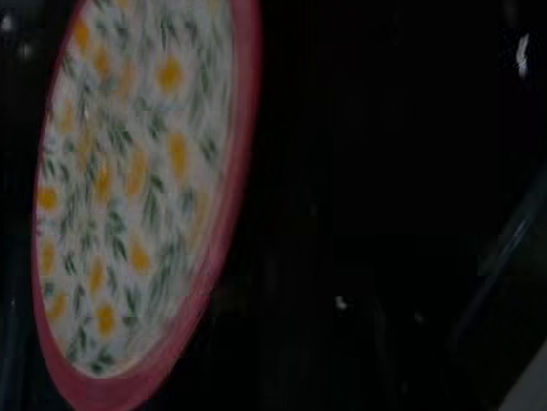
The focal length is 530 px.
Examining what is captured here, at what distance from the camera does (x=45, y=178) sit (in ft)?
0.954

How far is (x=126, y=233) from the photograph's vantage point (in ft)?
0.712

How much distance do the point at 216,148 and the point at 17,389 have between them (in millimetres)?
303

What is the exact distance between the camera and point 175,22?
0.208 metres

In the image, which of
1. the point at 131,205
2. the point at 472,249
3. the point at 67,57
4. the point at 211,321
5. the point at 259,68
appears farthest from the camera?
the point at 67,57

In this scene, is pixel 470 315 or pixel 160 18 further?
pixel 160 18

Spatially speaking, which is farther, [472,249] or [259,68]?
[259,68]

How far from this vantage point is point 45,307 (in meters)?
0.257

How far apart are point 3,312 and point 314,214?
0.381 meters

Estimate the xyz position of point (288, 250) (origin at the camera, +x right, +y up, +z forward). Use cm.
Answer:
(0.4, -1.2, 14.4)

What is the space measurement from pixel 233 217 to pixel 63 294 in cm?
13.9

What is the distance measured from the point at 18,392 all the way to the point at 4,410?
0.116 feet

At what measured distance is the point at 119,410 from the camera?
18.1 centimetres

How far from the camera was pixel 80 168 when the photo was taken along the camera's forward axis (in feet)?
0.872

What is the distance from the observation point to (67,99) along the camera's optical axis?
28.5cm

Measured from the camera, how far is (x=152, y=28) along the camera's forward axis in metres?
0.222

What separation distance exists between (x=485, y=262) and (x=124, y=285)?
0.489ft

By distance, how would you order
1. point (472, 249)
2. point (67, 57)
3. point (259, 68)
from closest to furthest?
point (472, 249) < point (259, 68) < point (67, 57)

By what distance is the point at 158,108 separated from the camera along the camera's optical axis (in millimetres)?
210

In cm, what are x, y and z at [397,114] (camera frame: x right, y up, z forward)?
(3.1, 2.3, 13.4)

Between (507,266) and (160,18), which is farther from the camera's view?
(160,18)

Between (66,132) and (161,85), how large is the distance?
0.321 ft

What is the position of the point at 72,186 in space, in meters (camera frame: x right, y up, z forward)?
(-0.104, 0.010, 0.269)
